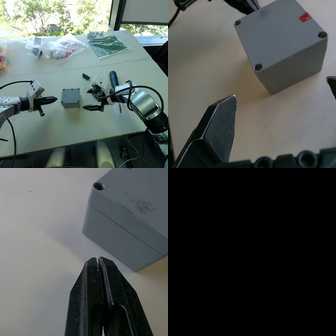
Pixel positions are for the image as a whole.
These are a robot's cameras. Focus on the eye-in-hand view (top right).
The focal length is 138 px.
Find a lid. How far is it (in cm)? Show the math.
Location: (278, 33)
Edge pixels: (244, 47), (310, 15)
Apparent span = sqrt((310 - 244)^2 + (47 - 15)^2) = 73 px
Actual span: about 7.3 cm
Distance from the camera = focal length * actual span / apparent span = 138 * 7.3 / 73 = 13.8 cm
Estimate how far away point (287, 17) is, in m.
0.142
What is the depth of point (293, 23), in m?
0.137
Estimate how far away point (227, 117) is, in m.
0.084
